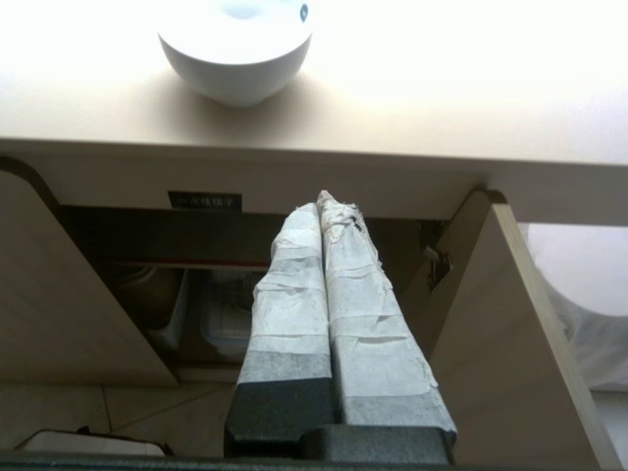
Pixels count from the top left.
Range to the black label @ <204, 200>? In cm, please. 39.8 cm
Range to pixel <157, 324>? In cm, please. 96.0 cm
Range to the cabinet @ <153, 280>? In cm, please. 85.2 cm
